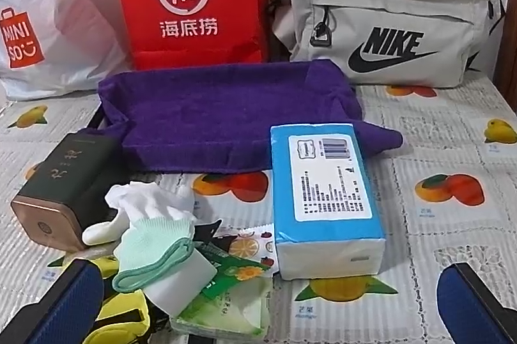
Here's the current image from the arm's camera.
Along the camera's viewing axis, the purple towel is 0.54 m out.
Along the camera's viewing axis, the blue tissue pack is 0.30 m out.
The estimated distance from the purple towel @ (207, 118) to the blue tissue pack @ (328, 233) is 0.29 m.
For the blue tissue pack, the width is 0.09 m.
